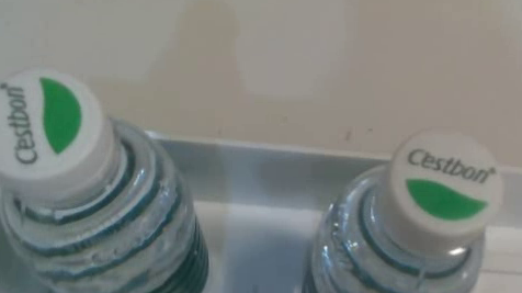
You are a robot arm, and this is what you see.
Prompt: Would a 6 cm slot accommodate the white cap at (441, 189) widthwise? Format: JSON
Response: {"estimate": true}

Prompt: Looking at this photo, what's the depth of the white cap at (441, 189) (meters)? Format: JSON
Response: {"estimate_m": 0.173}

